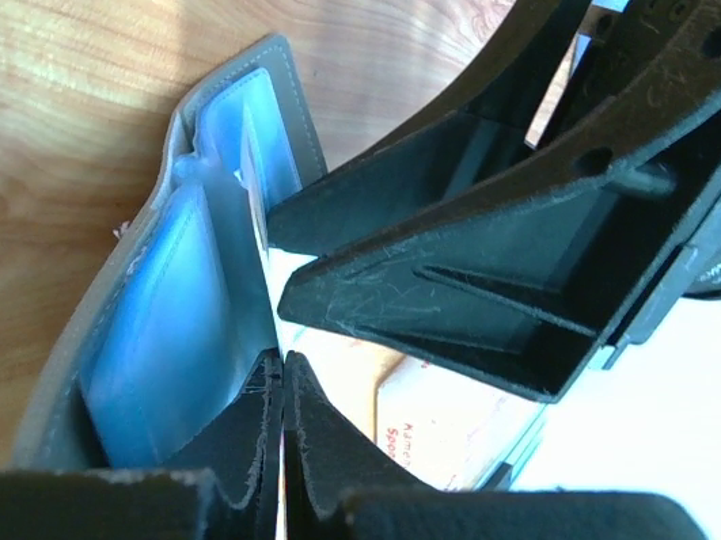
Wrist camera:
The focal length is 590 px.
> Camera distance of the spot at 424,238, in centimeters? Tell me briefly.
The z-distance from the camera to the spot at 424,238 is 14.4 cm.
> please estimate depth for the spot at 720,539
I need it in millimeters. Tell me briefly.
Seen from the camera, the spot at 720,539 lies at a depth of 735 mm.
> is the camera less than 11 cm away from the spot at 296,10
no
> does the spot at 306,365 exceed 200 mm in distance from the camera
no
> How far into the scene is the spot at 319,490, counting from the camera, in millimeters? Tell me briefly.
Along the camera's viewing axis, the spot at 319,490 is 66 mm out.
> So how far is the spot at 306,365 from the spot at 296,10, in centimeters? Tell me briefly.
The straight-line distance between the spot at 306,365 and the spot at 296,10 is 12.2 cm.
